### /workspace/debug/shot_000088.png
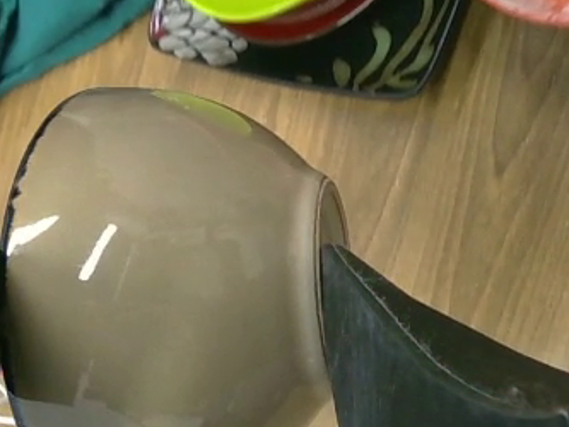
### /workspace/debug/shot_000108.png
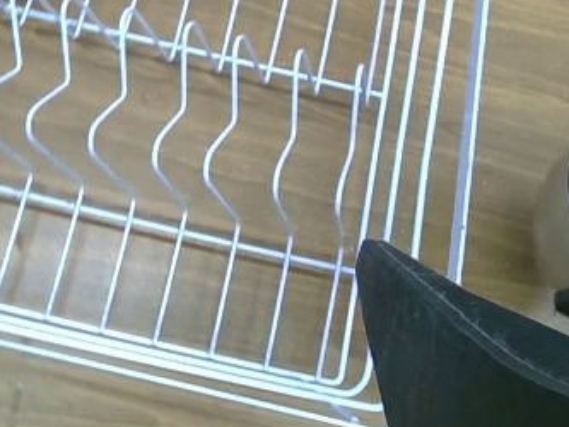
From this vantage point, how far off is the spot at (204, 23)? About 16.8 inches
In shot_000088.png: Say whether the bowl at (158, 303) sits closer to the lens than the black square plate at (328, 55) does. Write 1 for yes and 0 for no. 1
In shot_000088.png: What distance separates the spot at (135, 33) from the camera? About 17.8 inches
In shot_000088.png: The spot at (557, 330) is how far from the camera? About 11.1 inches
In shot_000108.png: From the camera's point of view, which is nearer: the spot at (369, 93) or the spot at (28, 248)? The spot at (28, 248)
